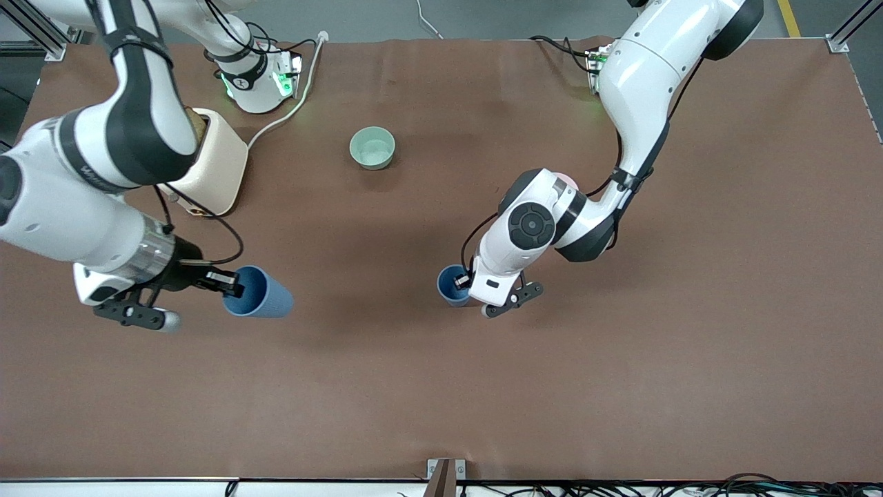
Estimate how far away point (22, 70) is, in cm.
242.1
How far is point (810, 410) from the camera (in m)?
0.989
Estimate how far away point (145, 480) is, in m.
0.974
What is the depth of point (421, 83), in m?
1.314
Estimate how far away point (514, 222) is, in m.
0.647
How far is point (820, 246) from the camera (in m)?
1.127
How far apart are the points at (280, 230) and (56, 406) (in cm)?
62.3
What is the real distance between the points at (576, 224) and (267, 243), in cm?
79.8
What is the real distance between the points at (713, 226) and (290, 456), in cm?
114.6
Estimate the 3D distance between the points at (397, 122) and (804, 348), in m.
1.142
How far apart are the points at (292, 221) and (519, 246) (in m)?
0.732
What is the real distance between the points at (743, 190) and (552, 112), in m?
0.537
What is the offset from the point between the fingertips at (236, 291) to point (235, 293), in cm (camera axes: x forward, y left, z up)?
-2.3, -0.8, -0.1
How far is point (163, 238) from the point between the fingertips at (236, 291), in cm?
21.2
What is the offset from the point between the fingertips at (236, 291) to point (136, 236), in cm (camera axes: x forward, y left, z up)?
-23.3, 1.2, 8.6
